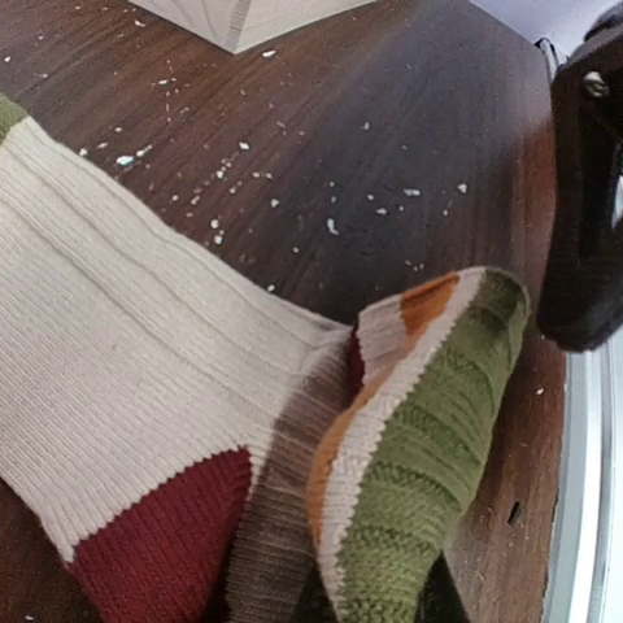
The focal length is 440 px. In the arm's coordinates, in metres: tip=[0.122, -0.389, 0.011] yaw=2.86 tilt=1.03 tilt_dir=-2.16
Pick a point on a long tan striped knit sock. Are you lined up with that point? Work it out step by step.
Long tan striped knit sock: pixel (151, 399)
Spot straight below the gripper: (379, 546)
Gap right in the picture ≈ -0.056 m
Gap up in the picture ≈ 0.029 m
Picture right, in the arm's axes = (cos(yaw), sin(yaw)) = (cos(2.86), sin(2.86)) = (-0.961, 0.278)
Picture up, in the arm's axes = (-sin(yaw), cos(yaw)) = (-0.278, -0.961)
Move = gap right × picture right + gap up × picture up = -0.056 × (-0.961, 0.278) + 0.029 × (-0.278, -0.961) = (0.046, -0.043) m
Target = tip + move = (0.122, -0.389) + (0.046, -0.043) = (0.168, -0.432) m
Distance to move = √(0.046² + (-0.043)²) = 0.063 m
Lined up (within 0.02 m)? 0.063 ≥ 0.02, so no
